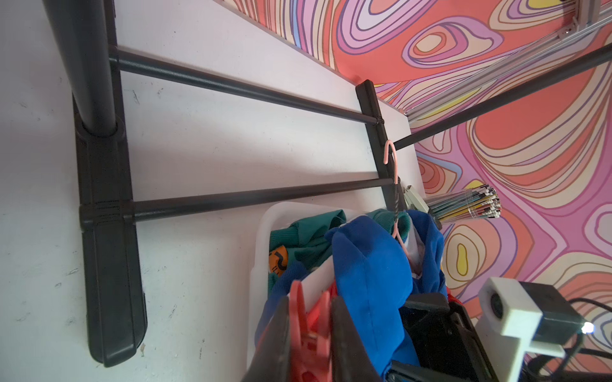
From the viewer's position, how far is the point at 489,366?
191 mm

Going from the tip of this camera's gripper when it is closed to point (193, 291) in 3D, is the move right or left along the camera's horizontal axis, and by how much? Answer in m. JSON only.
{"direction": "left", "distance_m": 0.131}

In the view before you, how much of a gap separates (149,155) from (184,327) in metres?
0.186

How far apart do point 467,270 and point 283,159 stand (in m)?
0.698

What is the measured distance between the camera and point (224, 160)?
12.09 inches

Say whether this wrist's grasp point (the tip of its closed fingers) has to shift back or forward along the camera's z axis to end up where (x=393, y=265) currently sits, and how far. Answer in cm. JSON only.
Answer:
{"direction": "forward", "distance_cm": 7.7}

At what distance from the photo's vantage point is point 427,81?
696 mm

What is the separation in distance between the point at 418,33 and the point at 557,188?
51.6 centimetres

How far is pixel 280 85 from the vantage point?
0.418 m

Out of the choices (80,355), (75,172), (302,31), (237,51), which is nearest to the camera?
(80,355)

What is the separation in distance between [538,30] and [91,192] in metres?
0.958

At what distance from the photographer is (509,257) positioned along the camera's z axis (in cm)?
60.9

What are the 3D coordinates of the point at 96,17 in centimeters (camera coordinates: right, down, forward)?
(-10.7, -8.1, 10.9)

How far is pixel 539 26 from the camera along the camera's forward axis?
21.51 inches

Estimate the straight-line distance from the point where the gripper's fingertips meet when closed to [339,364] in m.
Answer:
0.038

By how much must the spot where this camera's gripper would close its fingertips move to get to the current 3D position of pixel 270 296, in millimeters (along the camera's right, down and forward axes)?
(-33, 40, 95)

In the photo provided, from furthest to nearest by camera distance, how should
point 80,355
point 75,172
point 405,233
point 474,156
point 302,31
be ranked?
point 474,156, point 302,31, point 405,233, point 75,172, point 80,355

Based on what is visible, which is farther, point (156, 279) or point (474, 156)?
point (474, 156)

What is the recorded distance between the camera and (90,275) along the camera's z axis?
0.583 ft

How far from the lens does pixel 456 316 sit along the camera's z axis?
0.760ft

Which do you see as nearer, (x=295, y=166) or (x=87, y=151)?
(x=87, y=151)

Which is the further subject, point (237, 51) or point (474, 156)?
point (474, 156)

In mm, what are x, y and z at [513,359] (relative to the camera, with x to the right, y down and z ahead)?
(169, 131, 174)

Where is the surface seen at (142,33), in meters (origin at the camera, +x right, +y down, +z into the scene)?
(-0.214, -0.189, 0.278)

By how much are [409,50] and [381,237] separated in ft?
1.941

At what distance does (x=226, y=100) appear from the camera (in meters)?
0.332

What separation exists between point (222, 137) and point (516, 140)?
0.793 metres
